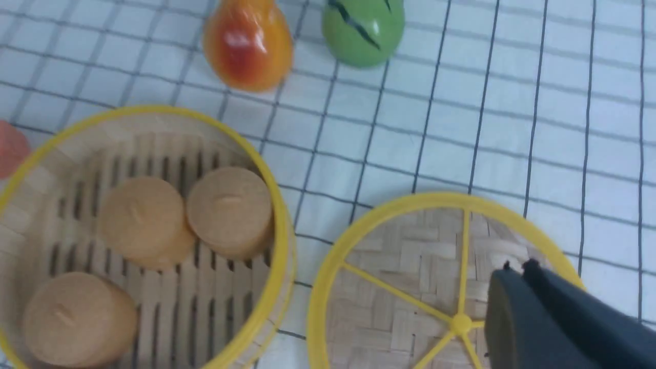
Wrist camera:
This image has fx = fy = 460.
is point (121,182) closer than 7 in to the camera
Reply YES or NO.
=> NO
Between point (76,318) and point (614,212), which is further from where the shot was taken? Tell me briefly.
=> As for point (614,212) and point (76,318), the farther away is point (614,212).
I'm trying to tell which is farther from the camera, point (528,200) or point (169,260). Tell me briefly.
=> Of point (528,200) and point (169,260), the more distant from the viewpoint is point (528,200).
